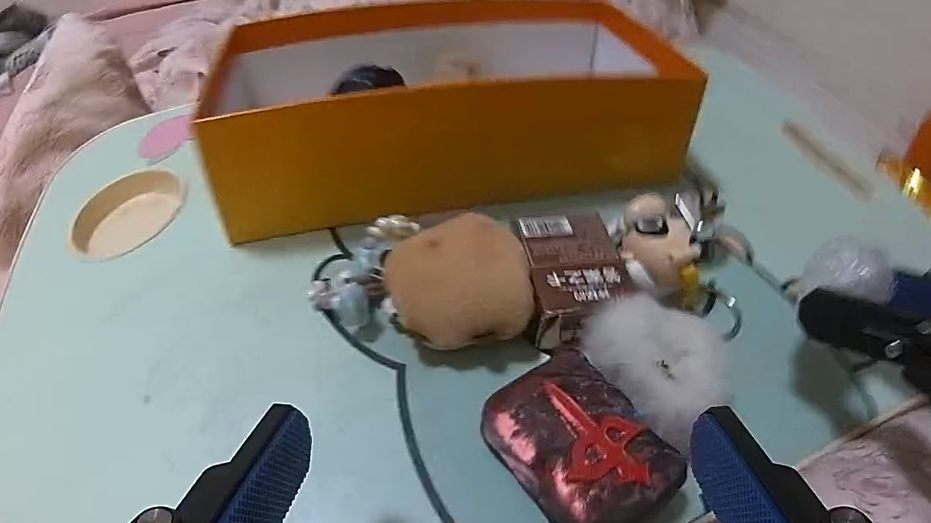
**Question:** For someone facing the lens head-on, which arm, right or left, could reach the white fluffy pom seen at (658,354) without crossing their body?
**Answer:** Left.

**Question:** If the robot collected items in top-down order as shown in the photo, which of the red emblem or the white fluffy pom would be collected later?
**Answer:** The red emblem.

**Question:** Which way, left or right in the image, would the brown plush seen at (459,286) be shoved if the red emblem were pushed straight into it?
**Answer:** Left.

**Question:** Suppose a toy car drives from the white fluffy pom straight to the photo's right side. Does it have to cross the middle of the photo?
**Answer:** No.

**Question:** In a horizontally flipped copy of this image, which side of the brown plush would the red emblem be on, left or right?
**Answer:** Left.

